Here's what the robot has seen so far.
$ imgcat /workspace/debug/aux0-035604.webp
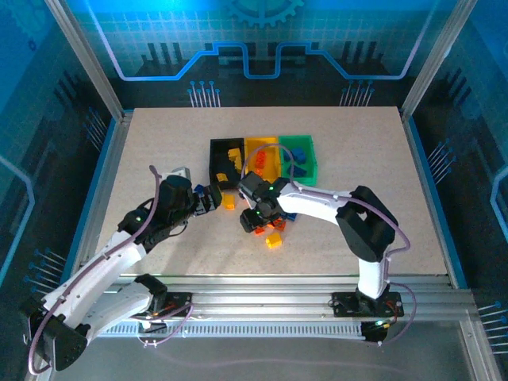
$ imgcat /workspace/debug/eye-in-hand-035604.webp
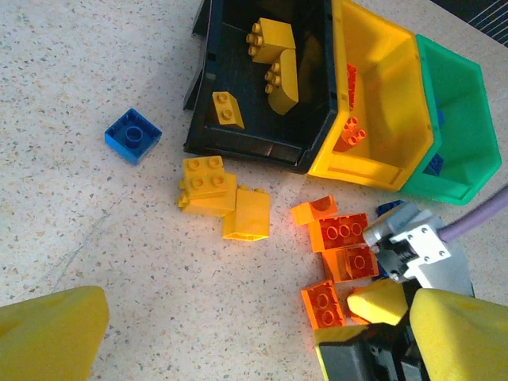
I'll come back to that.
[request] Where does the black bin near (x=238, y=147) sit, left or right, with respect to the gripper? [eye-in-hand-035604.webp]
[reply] left
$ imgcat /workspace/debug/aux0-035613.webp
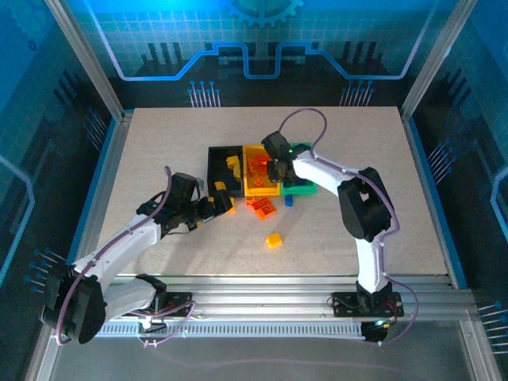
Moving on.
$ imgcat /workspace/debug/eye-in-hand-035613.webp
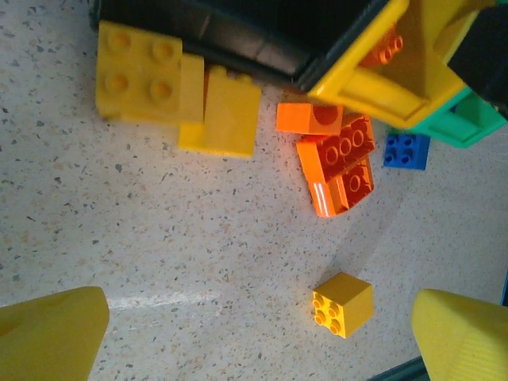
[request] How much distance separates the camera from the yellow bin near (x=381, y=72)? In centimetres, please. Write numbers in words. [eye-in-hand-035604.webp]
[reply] thirty-eight centimetres
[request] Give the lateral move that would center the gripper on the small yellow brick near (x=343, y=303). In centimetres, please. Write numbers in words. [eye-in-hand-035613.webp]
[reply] right by seven centimetres
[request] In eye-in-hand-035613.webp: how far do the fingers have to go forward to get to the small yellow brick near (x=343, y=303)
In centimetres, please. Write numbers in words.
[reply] eleven centimetres
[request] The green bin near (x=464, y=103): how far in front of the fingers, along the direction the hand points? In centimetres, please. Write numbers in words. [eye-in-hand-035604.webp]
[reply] thirty-five centimetres
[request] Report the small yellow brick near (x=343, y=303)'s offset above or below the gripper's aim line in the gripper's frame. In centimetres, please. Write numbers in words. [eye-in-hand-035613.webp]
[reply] down by twelve centimetres
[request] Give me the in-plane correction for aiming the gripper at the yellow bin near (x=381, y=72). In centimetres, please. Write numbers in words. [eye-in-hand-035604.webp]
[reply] right by fifteen centimetres, up by three centimetres
